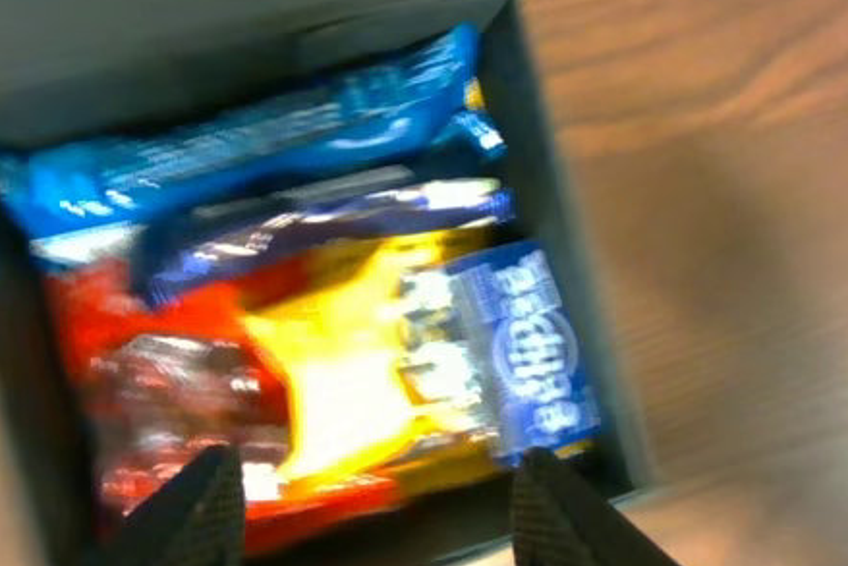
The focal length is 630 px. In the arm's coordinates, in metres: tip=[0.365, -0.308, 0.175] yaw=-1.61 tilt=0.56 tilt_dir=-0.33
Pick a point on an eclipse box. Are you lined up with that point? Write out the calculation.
Eclipse box: pixel (95, 22)
Spot straight below the gripper: (308, 385)
Offset right in the image ≈ -0.070 m
Offset up in the image ≈ 0.114 m
Image right, in the arm's axes = (cos(yaw), sin(yaw)) = (cos(-1.61), sin(-1.61)) = (-0.039, -0.999)
Image up, in the arm's axes = (-sin(yaw), cos(yaw)) = (0.999, -0.039)
Move = offset right × image right + offset up × image up = -0.070 × (-0.039, -0.999) + 0.114 × (0.999, -0.039) = (0.117, 0.065) m
Target = tip + move = (0.365, -0.308) + (0.117, 0.065) = (0.482, -0.243) m
Distance to move = √(0.117² + 0.065²) = 0.134 m
Lined up (within 0.02 m)? 0.134 ≥ 0.02, so no
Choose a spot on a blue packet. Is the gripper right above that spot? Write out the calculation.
Blue packet: pixel (358, 120)
Spot straight below the gripper: (308, 385)
Offset right in the image ≈ 0.016 m
Offset up in the image ≈ 0.092 m
Image right, in the arm's axes = (cos(yaw), sin(yaw)) = (cos(-1.61), sin(-1.61)) = (-0.039, -0.999)
Image up, in the arm's axes = (-sin(yaw), cos(yaw)) = (0.999, -0.039)
Move = offset right × image right + offset up × image up = 0.016 × (-0.039, -0.999) + 0.092 × (0.999, -0.039) = (0.091, -0.020) m
Target = tip + move = (0.365, -0.308) + (0.091, -0.020) = (0.456, -0.328) m
Distance to move = √(0.091² + (-0.020)²) = 0.093 m
Lined up (within 0.02 m)? 0.093 ≥ 0.02, so no
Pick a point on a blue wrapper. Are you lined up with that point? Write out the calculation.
Blue wrapper: pixel (427, 207)
Spot straight below the gripper: (308, 385)
Offset right in the image ≈ 0.041 m
Offset up in the image ≈ 0.062 m
Image right, in the arm's axes = (cos(yaw), sin(yaw)) = (cos(-1.61), sin(-1.61)) = (-0.039, -0.999)
Image up, in the arm's axes = (-sin(yaw), cos(yaw)) = (0.999, -0.039)
Move = offset right × image right + offset up × image up = 0.041 × (-0.039, -0.999) + 0.062 × (0.999, -0.039) = (0.060, -0.043) m
Target = tip + move = (0.365, -0.308) + (0.060, -0.043) = (0.425, -0.351) m
Distance to move = √(0.060² + (-0.043)²) = 0.074 m
Lined up (within 0.02 m)? 0.074 ≥ 0.02, so no
